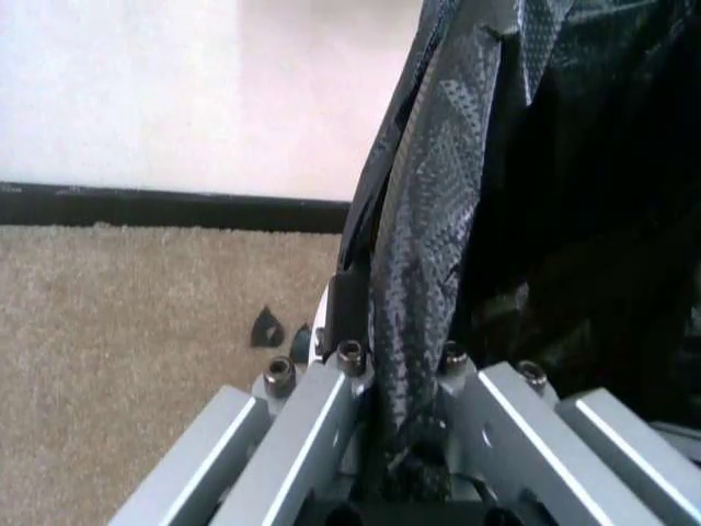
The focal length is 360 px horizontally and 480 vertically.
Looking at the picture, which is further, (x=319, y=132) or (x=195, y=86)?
(x=319, y=132)

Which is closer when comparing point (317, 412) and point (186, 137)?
point (317, 412)

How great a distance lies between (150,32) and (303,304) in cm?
30.7

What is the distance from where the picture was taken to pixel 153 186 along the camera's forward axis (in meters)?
0.469

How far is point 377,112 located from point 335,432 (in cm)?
43.6

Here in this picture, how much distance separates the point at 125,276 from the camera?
45.8 centimetres

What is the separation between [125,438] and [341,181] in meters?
0.366

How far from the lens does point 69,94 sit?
372 mm

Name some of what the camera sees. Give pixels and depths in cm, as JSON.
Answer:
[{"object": "garbage bag", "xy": [438, 198], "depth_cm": 9.0}]

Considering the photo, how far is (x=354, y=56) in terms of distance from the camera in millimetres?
419

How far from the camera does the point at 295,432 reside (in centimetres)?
7.0

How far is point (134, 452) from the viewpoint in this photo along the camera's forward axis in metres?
0.378

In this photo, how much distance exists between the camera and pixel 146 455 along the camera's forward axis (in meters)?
0.381

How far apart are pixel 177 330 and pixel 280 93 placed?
0.258 m

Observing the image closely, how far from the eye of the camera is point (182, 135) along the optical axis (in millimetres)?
433

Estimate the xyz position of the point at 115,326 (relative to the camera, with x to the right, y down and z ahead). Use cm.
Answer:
(-28.5, 5.6, 42.8)

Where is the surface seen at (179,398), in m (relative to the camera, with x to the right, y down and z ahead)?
(-0.200, 0.118, 0.416)

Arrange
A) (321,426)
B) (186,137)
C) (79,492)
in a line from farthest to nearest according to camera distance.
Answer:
(186,137) → (79,492) → (321,426)
